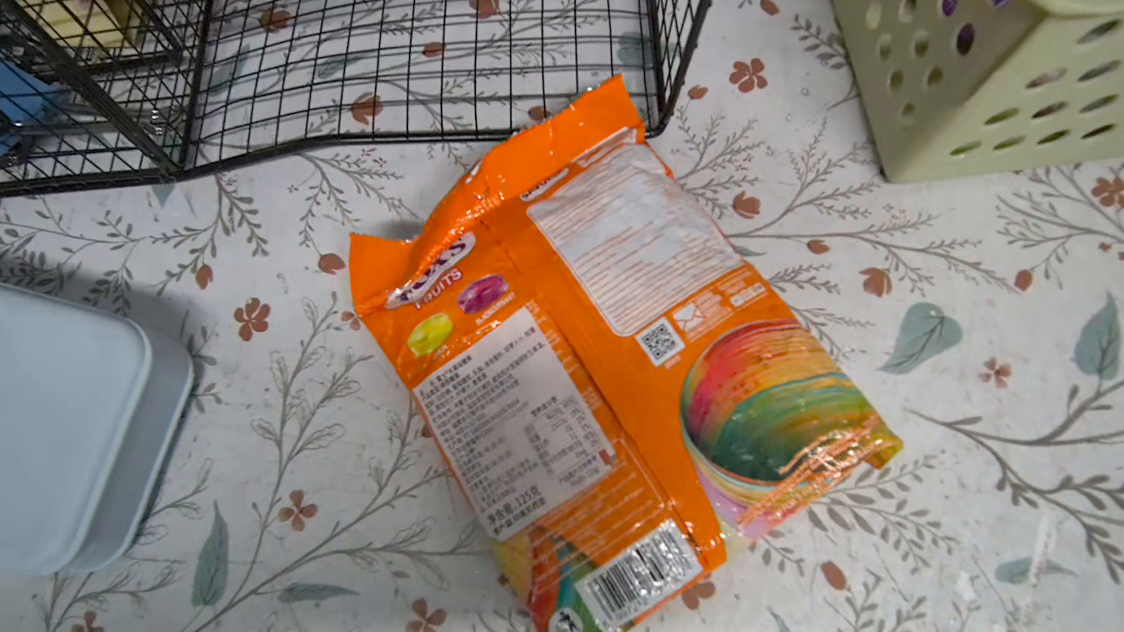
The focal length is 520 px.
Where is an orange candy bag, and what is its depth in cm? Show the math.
Location: (629, 393)
Opposite edges: (472, 169), (725, 558)
Span in the image = √((725 − 472)² + (558 − 169)²) = 464 px
Actual span ≈ 15.3 cm
Depth = focal length × actual span / span in the image = 520 × 15.3 / 464 = 17.1 cm
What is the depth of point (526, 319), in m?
0.178
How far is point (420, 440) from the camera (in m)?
0.199
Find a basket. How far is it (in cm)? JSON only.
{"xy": [1014, 69], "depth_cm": 14.9}
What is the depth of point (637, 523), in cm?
16.1
